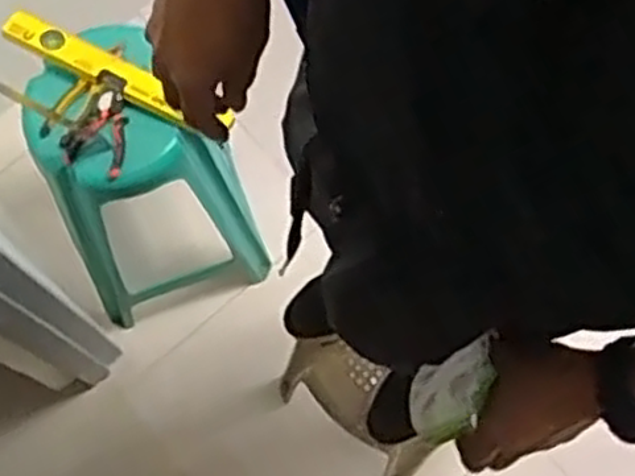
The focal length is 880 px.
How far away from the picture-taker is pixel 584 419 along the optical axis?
67.2 centimetres

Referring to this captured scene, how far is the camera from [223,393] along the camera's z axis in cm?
191.5

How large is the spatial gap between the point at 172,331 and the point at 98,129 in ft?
2.335

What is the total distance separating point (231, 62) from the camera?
22.14 inches

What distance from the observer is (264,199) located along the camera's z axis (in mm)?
1185

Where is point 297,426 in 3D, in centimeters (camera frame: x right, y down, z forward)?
(-4.5, 39.3, 189.0)

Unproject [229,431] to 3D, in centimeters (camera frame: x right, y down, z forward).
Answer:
(-19.0, 40.6, 189.4)

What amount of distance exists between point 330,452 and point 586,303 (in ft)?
4.400

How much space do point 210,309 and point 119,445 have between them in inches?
13.41

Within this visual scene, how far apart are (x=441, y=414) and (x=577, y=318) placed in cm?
14.0

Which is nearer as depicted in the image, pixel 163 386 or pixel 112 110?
pixel 112 110

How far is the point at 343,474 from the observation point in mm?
1860

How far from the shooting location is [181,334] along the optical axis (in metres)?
1.940

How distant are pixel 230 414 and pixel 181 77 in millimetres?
1431

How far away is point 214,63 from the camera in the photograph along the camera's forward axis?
1.821 feet

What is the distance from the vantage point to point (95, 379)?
6.312ft

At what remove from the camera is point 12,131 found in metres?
2.092

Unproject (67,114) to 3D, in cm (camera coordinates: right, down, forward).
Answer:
(-39.1, -19.4, 134.1)

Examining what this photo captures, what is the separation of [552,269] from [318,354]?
991mm
